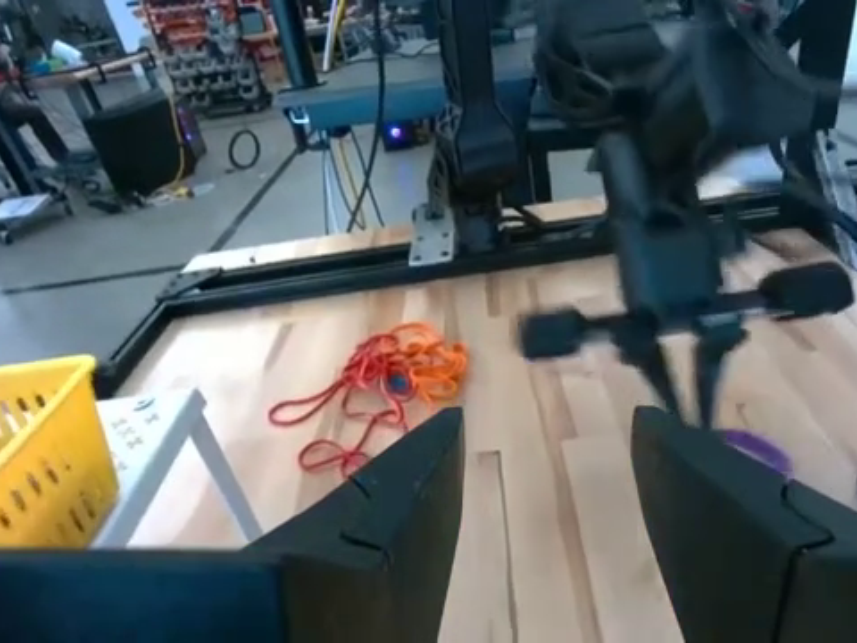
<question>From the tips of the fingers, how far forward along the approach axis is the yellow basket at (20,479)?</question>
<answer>52 millimeters</answer>
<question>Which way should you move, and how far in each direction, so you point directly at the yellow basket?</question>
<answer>158 millimeters to the left, 49 millimeters down</answer>
